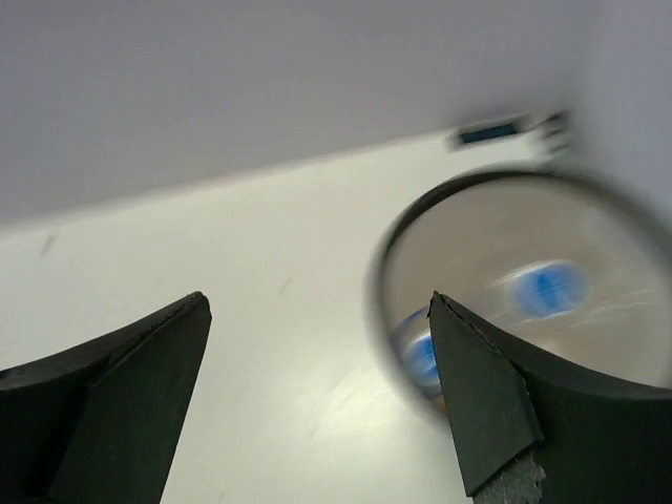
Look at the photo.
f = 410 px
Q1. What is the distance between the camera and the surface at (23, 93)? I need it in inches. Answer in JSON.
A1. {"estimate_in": 20.3}

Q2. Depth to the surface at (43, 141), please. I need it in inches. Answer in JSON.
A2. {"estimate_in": 22.8}

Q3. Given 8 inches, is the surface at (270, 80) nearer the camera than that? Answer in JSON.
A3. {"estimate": false}

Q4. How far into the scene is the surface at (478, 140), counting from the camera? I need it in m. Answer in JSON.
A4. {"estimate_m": 0.640}

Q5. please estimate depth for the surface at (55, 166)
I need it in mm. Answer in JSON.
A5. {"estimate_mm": 620}

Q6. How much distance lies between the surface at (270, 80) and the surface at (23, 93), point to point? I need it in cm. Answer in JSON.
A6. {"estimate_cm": 31.2}

